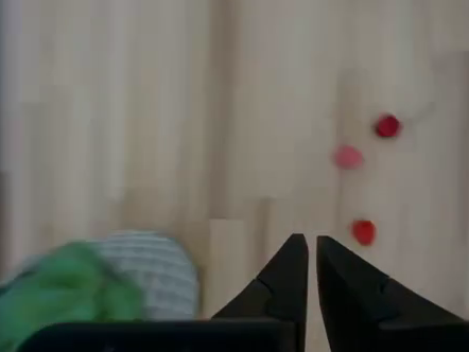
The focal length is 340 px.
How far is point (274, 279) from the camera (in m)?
0.07
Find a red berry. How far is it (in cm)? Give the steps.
Pixel: (388, 125)
Opposite edges: (375, 125), (401, 125)
Span in the image = 401 − 375 = 26 px
Real span ≈ 2.7 cm
Depth = focal length × real span / span in the image = 340 × 2.7 / 26 = 35.3 cm
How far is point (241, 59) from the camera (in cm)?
36.8
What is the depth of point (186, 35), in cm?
37.2
